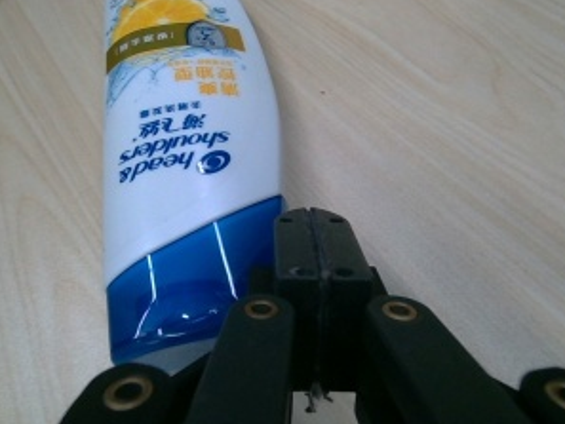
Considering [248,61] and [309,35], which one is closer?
[248,61]

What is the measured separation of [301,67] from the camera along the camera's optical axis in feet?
0.589

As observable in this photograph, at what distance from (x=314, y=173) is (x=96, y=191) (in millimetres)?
85

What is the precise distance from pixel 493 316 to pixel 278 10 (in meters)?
0.163

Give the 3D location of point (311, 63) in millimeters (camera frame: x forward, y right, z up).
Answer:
(180, 12, 65)

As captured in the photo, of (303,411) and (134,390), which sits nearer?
(134,390)

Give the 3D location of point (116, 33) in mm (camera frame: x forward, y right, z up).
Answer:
(158, -65, 70)

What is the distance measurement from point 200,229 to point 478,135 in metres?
0.108

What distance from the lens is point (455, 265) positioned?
132 millimetres

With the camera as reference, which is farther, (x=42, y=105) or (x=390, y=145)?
(x=42, y=105)

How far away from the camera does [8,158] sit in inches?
6.70

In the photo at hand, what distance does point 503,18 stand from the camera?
18.2cm

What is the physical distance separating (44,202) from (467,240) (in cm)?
15.5

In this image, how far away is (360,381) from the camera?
0.252ft

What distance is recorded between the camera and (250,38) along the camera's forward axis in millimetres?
158

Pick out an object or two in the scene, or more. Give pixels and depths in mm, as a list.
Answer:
- bottle (181, 162): 122 mm

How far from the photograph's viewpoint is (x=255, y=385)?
0.054 meters

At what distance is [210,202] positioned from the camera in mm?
116
